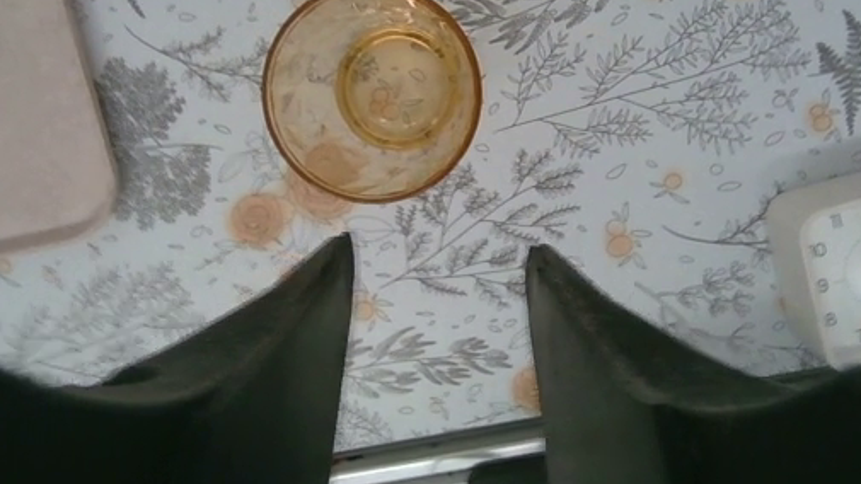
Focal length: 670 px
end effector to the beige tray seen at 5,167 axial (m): 0.146
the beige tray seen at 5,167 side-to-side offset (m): 0.233 to the left
